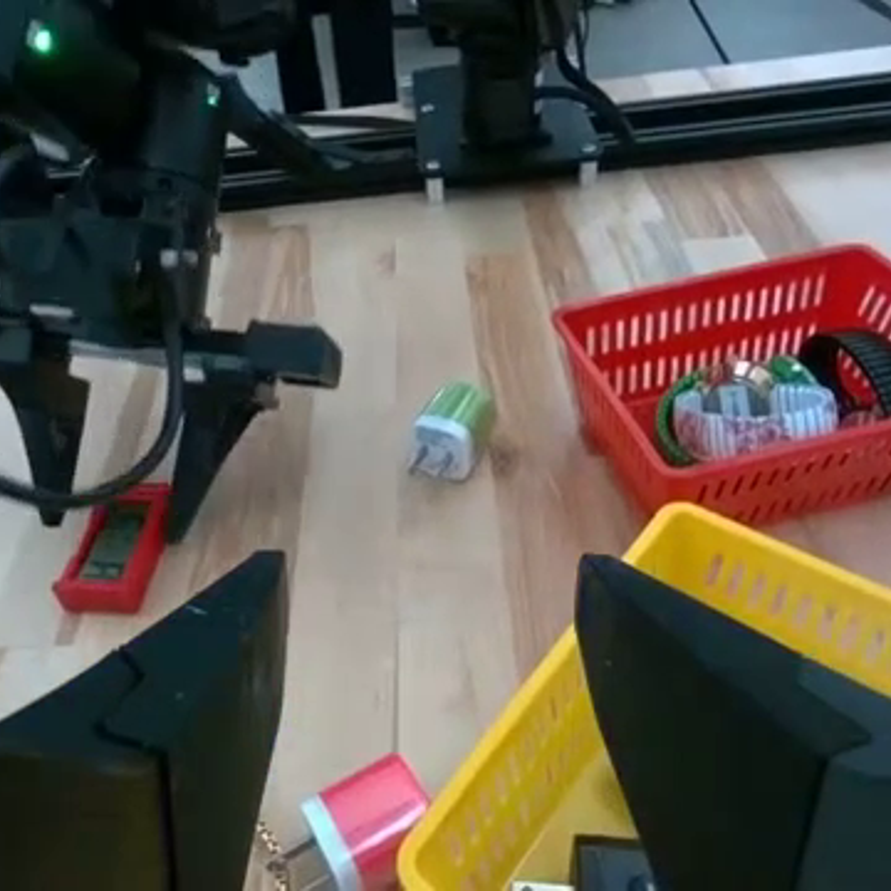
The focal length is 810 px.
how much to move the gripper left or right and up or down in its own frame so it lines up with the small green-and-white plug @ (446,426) Move 2.8 centimeters right and 5.8 centimeters down.
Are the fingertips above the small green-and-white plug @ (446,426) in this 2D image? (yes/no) No.
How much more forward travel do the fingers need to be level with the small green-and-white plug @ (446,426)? Around 23.9 centimeters forward.
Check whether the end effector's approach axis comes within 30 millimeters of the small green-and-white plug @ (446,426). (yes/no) No
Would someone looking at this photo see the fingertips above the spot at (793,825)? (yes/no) Yes.
